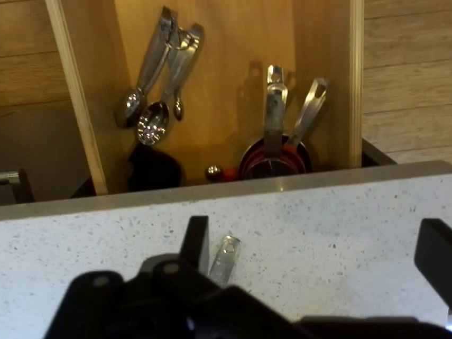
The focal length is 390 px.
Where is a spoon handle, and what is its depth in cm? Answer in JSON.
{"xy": [315, 97], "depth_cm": 40.4}
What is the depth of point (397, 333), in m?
0.09
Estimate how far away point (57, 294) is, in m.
0.35
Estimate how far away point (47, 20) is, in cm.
112.7
